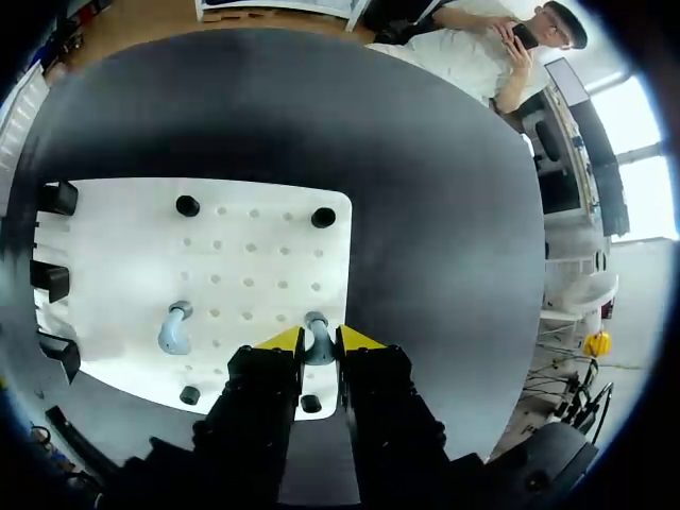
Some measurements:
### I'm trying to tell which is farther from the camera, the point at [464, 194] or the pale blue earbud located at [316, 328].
the point at [464, 194]

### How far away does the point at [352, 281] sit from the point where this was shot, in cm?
~14.8 centimetres

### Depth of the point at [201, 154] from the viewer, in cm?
~12.5 centimetres

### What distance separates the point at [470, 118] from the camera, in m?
~0.205 metres

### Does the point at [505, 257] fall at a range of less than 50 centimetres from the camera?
yes

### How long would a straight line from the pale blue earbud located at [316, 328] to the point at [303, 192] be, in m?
~0.080 metres

